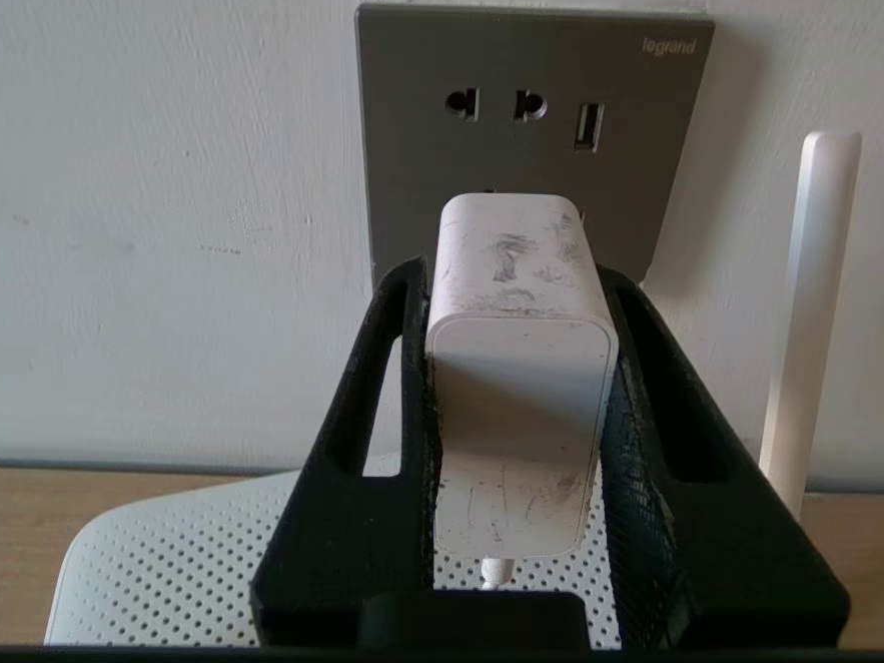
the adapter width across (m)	0.03
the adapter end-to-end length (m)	0.07
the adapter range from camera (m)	0.10
